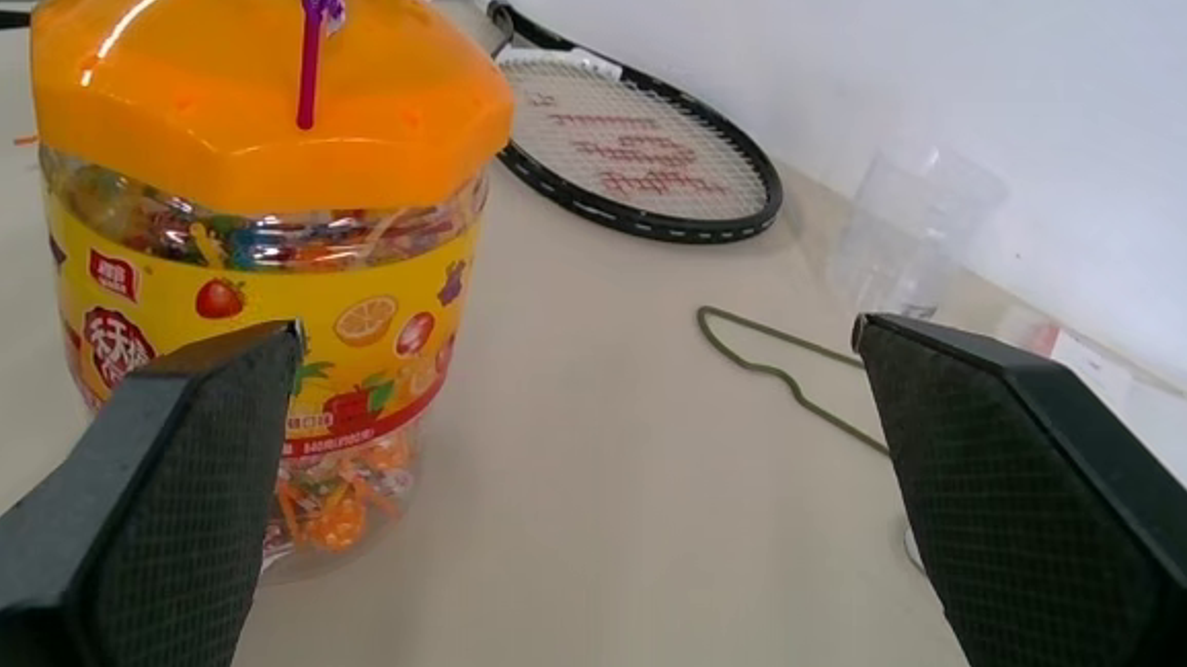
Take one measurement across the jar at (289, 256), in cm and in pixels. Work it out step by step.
Actual span ≈ 13.8 cm
Opposite edges: (45, 196), (463, 300)
Span in pixels = √((463 - 45)² + (300 - 196)²) = 431 px
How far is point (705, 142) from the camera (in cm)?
78.4
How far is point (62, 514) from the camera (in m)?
0.060
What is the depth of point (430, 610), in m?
0.335
